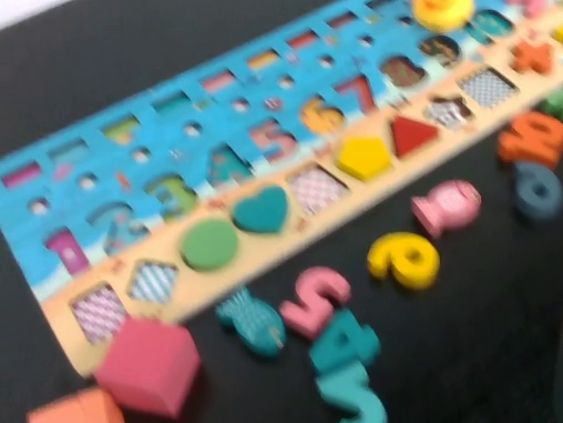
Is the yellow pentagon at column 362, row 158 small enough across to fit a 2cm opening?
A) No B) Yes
A
